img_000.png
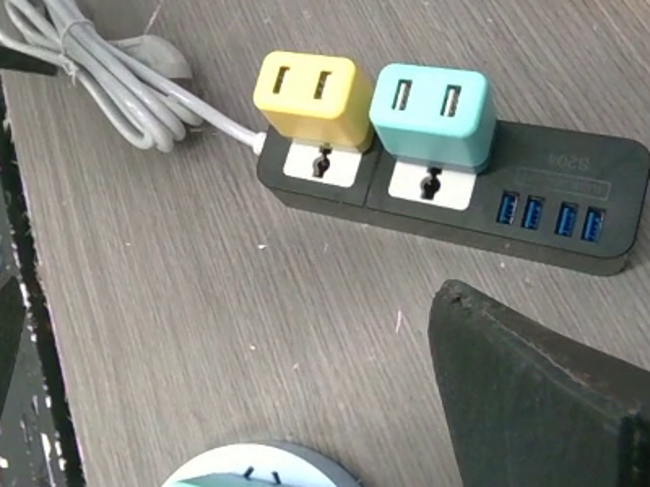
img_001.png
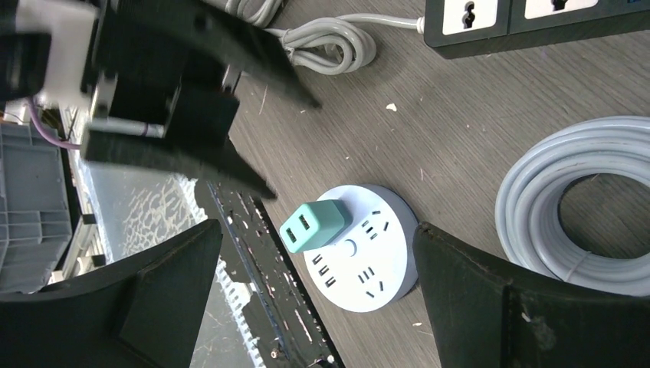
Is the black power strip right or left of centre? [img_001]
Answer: right
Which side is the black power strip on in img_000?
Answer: right
